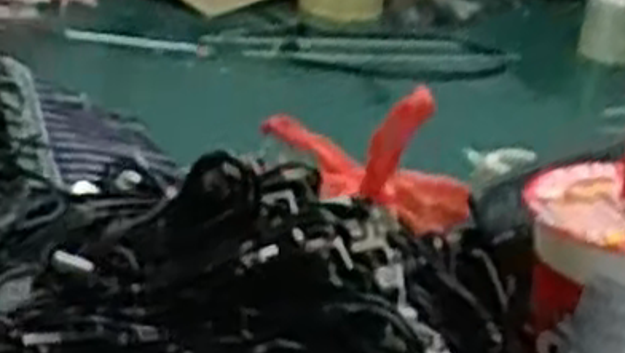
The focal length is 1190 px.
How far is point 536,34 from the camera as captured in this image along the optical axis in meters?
1.347

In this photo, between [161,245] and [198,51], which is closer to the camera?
[161,245]

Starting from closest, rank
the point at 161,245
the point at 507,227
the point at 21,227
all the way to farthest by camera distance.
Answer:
the point at 161,245 → the point at 21,227 → the point at 507,227

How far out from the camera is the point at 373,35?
1252 millimetres

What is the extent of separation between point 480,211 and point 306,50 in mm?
609

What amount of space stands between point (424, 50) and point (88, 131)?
548mm

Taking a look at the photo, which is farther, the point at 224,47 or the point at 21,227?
the point at 224,47

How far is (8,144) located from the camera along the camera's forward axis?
0.740 meters

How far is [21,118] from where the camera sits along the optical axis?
787 mm

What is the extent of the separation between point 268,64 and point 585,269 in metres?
0.744

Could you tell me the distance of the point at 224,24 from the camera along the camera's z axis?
49.97 inches

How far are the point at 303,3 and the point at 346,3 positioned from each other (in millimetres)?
50

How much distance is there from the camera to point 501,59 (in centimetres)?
128.4

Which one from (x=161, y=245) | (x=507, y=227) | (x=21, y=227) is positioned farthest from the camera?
(x=507, y=227)

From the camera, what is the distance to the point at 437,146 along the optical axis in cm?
103.7

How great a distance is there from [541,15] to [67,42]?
54.2cm

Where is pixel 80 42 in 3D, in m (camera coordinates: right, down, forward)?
(-0.239, -0.138, 1.219)

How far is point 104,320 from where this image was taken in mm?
390

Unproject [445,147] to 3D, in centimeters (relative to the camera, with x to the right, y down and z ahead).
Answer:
(11.5, -2.5, 104.3)

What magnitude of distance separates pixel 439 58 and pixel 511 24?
0.410 ft

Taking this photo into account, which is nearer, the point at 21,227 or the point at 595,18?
the point at 21,227

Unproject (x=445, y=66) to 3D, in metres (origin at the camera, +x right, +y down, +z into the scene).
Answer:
(0.138, -0.114, 1.257)

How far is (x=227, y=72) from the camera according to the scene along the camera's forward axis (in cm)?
120.5
